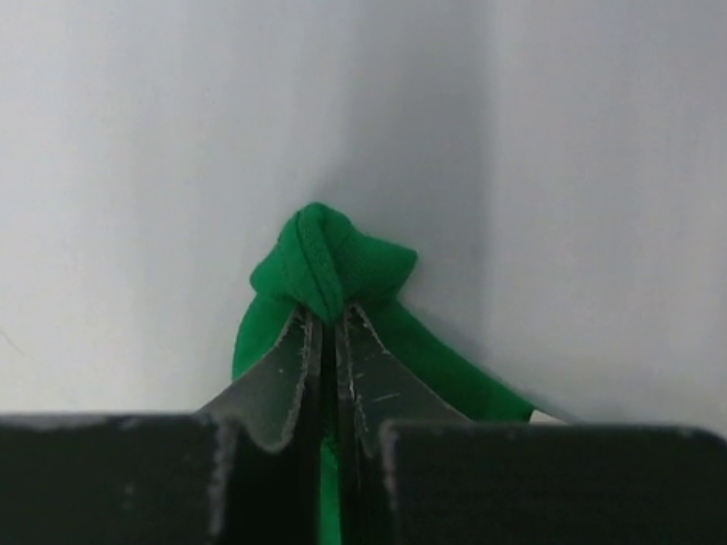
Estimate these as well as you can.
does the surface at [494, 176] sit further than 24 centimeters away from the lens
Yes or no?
no
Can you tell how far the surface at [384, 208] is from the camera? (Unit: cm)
15.0 centimeters
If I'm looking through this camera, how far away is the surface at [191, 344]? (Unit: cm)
17.0 centimeters
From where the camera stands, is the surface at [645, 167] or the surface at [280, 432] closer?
the surface at [280, 432]
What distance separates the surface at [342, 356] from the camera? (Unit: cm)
10.4 centimeters
